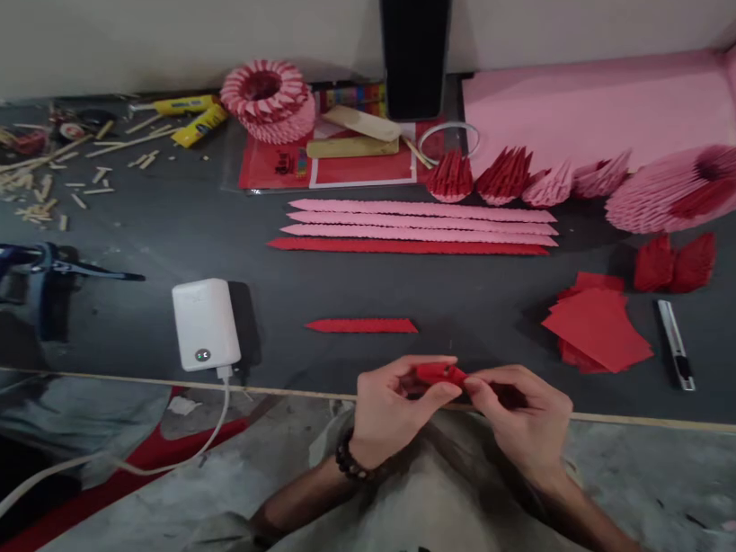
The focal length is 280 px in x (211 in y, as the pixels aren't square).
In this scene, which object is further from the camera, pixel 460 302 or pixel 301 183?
pixel 301 183

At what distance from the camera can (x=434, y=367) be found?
0.884 feet

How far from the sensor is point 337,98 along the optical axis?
441 mm

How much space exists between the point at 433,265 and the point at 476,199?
12.8cm

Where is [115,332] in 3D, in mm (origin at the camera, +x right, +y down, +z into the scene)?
(-380, 114, 456)

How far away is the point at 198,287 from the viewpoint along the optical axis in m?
0.40

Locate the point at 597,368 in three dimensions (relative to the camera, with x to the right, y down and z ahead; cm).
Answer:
(25.5, 13.7, 29.5)

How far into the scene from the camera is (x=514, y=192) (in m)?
0.32

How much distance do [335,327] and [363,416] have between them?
140 millimetres

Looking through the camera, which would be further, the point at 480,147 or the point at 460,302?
the point at 480,147

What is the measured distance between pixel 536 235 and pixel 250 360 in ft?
1.41

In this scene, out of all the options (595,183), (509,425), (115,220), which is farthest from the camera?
(115,220)

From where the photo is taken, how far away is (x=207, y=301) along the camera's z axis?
1.280ft

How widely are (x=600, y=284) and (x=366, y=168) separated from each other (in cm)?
36.5

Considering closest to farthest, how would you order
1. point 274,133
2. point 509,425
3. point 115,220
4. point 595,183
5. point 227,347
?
point 509,425 < point 595,183 < point 227,347 < point 274,133 < point 115,220

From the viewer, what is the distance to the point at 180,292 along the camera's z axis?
40.2 centimetres

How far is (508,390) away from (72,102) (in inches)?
34.66

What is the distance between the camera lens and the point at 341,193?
16.08 inches

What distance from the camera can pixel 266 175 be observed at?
1.442ft

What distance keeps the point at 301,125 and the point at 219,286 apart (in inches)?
12.62

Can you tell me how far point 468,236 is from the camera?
35.9 centimetres

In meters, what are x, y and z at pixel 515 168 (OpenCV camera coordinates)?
(0.154, -0.147, 0.289)

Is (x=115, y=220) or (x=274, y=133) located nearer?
(x=274, y=133)
